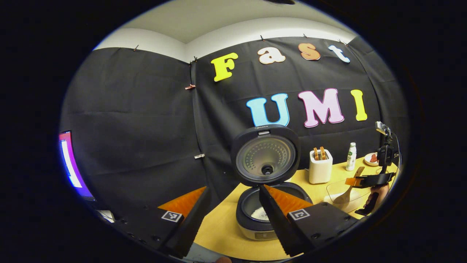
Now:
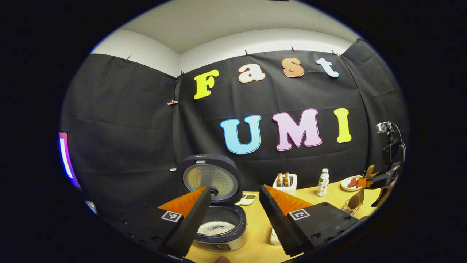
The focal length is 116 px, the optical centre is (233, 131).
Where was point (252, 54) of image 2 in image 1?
[268, 39]
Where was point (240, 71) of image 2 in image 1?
[259, 54]
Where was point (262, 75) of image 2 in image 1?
[282, 57]
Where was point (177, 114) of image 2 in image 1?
[196, 98]
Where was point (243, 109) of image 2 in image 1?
[269, 88]
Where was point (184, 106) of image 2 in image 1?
[203, 90]
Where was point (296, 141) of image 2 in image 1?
[322, 117]
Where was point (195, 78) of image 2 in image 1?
[212, 61]
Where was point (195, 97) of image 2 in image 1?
[215, 79]
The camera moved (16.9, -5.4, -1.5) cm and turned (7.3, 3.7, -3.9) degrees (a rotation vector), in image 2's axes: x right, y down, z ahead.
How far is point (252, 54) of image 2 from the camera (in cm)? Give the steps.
Match in image 1: (268, 39)
Lens distortion: too large to triangulate
Depth by eye ~ 91.2 cm
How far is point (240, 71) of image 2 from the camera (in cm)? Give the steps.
Match in image 1: (259, 54)
Lens distortion: too large to triangulate
Depth by eye ~ 93.5 cm
